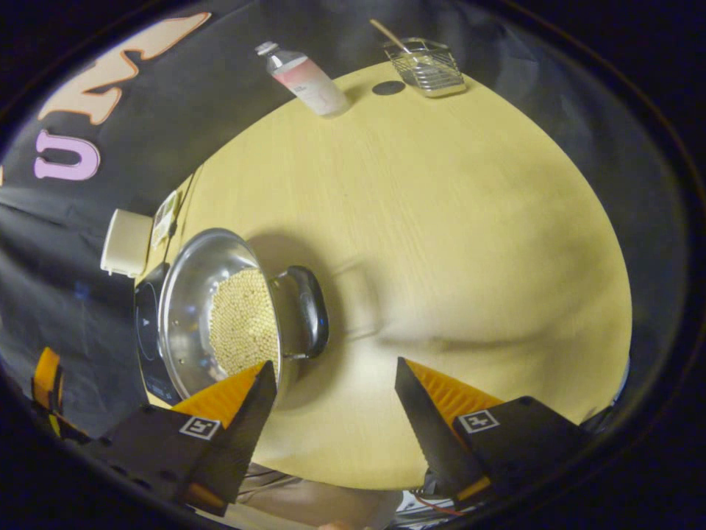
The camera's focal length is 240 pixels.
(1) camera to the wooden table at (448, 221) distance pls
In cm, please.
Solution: 20.7
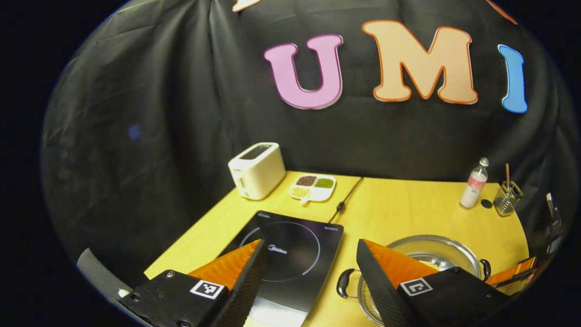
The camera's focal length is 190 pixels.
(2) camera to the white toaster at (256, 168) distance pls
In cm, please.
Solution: 59.6
